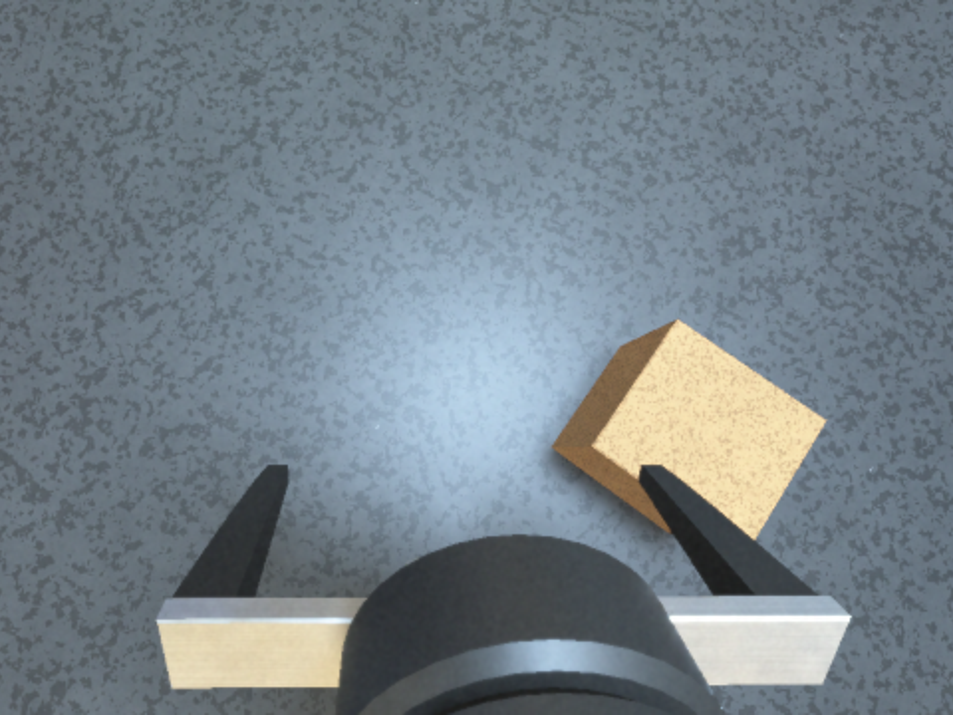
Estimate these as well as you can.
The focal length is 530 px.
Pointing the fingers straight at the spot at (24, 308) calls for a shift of 0.231 m to the left and 0.008 m up.
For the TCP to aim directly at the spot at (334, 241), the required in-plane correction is 0.057 m to the left and 0.043 m up.
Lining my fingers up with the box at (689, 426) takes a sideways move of 0.104 m to the right.
